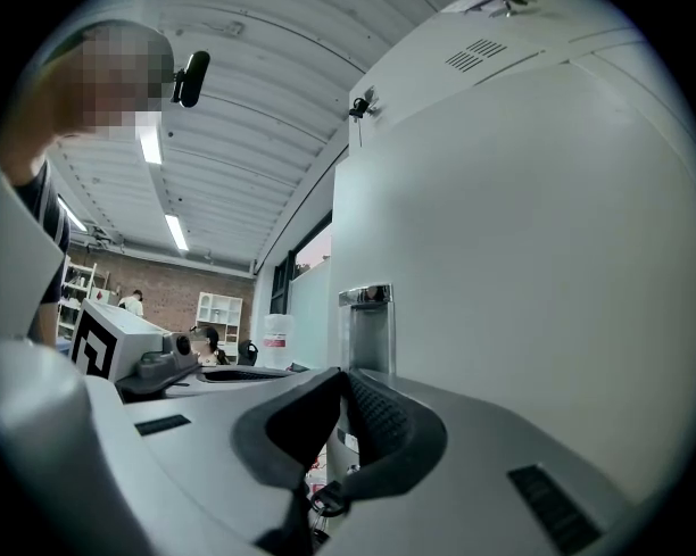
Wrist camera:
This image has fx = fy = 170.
Question: Tell me the depth offset from pixel x=210, y=159 to pixel x=249, y=304. (in millimeters) Roughly is fine. Answer in JSON.
Answer: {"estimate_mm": 2390}

Question: Based on this photo, what's the distance between pixel x=381, y=289 and pixel x=210, y=159? (in millimeters) Roughly is fine. Answer in JSON.
Answer: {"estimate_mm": 2347}

Question: From where the camera stands, is pixel x=474, y=197 or pixel x=305, y=300 closer? Answer in JSON.
Answer: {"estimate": "pixel x=474, y=197"}

Question: Tell me the distance from the viewpoint to pixel x=363, y=257. (in millimeters) Roughly is fine. Answer in JSON.
Answer: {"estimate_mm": 125}

Question: the depth at pixel x=416, y=141? (in millimeters) Roughly is fine. Answer in JSON.
Answer: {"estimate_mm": 118}

Question: How far back from the lens is pixel x=381, y=289? (in millimeters) Roughly is fine. Answer in JSON.
Answer: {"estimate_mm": 111}

Question: how far apart pixel x=249, y=304 and pixel x=305, y=300
(in millimeters) Roughly is fine. Answer in JSON.
Answer: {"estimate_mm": 2434}

